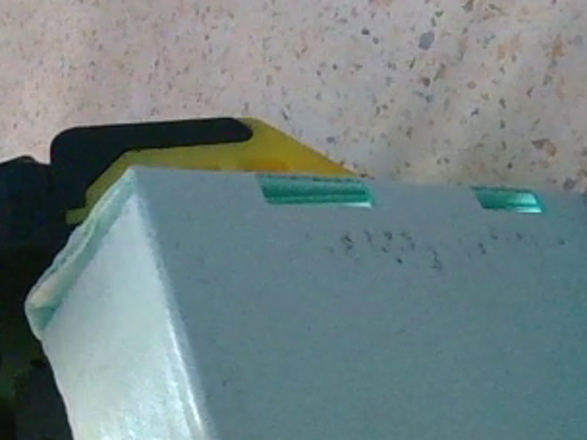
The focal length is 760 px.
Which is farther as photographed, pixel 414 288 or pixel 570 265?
pixel 570 265

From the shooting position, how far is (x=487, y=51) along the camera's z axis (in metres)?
0.173

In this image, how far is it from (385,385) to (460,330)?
0.019 m

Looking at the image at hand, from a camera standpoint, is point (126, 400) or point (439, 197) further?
point (439, 197)

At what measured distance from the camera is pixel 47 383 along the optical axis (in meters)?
0.133

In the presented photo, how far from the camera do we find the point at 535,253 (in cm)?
13.2

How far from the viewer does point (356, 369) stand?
3.81 inches

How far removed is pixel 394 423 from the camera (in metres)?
0.095

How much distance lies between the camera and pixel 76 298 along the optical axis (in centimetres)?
10.8

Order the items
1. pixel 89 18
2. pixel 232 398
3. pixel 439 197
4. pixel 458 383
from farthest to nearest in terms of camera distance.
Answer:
pixel 89 18, pixel 439 197, pixel 458 383, pixel 232 398

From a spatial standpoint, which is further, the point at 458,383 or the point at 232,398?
the point at 458,383

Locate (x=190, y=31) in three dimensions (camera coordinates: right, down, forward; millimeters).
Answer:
(-37, -67, 277)

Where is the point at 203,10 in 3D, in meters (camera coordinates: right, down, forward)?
(-0.031, -0.072, 0.270)

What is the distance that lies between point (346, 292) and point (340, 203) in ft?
0.052

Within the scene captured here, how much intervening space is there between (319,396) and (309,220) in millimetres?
27

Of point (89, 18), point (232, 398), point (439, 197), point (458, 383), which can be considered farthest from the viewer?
point (89, 18)

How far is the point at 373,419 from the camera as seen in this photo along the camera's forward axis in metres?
0.093

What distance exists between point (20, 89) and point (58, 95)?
5.5 cm

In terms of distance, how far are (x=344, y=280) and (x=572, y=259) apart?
0.183ft

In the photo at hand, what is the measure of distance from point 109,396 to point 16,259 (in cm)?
5.5

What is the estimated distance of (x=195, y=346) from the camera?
0.282ft

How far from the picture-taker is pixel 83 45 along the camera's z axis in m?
0.351

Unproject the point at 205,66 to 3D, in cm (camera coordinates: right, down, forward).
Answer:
(-3.0, -5.3, 26.9)
